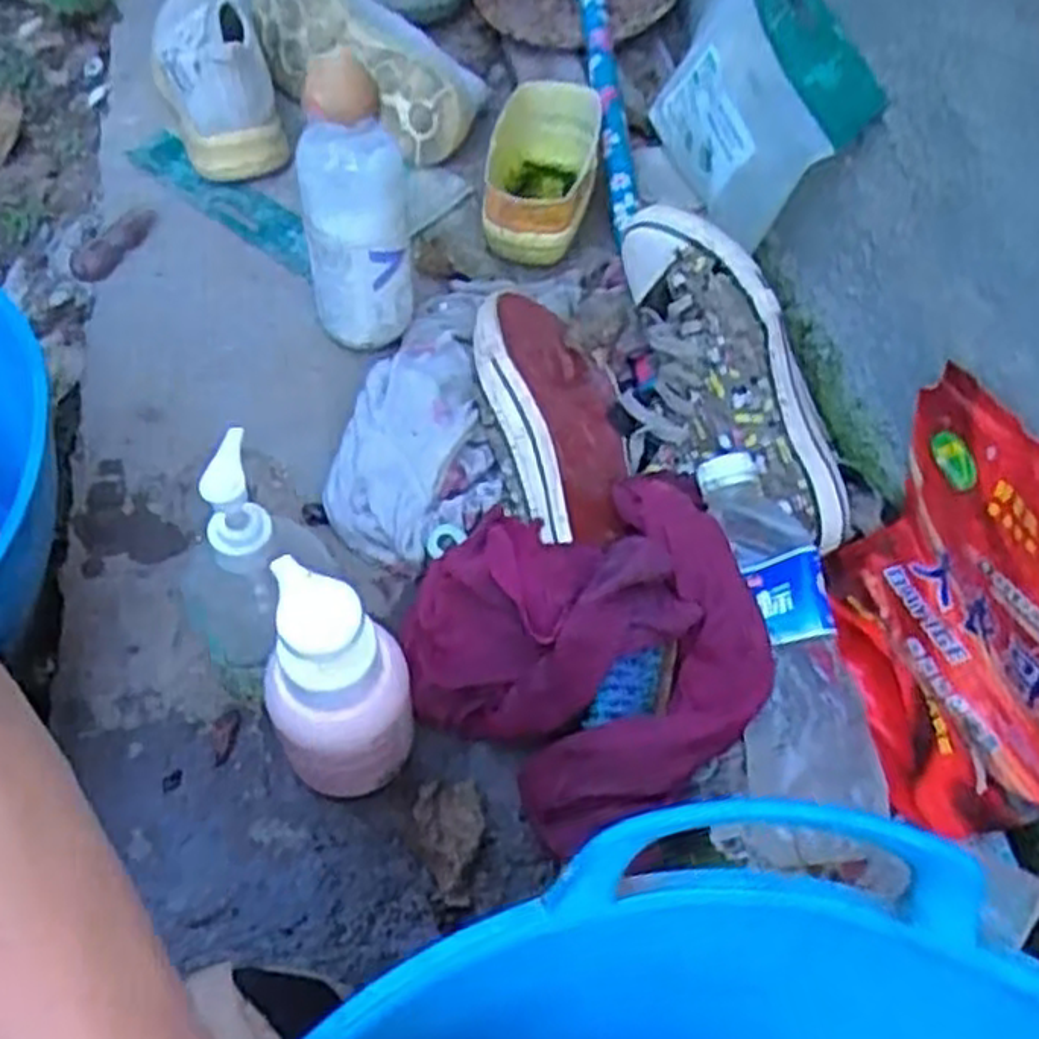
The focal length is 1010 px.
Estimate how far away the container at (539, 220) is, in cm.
76.7
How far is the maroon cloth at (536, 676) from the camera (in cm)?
54.0
